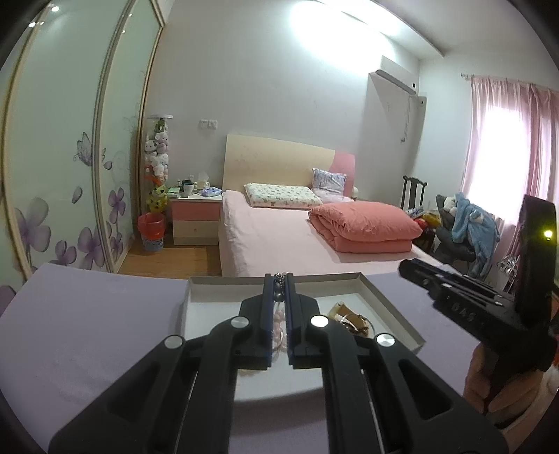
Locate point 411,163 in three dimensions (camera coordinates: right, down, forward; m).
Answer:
(1.977, -0.960, 2.671)

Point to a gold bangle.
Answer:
[349, 316]

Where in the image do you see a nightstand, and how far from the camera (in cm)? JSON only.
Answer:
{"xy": [196, 217], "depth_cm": 178.4}

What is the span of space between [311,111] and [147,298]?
230.1 centimetres

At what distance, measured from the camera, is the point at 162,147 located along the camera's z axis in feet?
5.264

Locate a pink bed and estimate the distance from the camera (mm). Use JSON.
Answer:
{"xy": [280, 238], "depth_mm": 1308}

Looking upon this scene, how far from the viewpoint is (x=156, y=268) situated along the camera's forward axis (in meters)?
1.469

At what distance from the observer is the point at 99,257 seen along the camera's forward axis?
105.1cm

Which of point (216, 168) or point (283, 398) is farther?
point (216, 168)

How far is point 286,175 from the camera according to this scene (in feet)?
7.119

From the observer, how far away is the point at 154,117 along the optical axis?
1.540 meters

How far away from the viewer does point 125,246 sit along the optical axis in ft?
4.975

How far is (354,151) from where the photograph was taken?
7.768ft

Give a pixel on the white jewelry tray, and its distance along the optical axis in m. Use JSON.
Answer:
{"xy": [391, 307], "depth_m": 0.310}

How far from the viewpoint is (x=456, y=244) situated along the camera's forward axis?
1.476 metres

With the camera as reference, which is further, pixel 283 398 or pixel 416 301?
pixel 416 301

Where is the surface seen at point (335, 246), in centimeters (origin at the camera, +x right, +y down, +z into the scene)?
(34.6, 11.4, 127.3)

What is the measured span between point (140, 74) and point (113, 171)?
940 millimetres

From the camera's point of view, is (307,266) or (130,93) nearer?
(307,266)

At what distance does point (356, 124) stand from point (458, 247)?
5.858 ft

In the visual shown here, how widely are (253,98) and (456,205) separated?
2.261m

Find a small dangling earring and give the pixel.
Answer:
(278, 278)
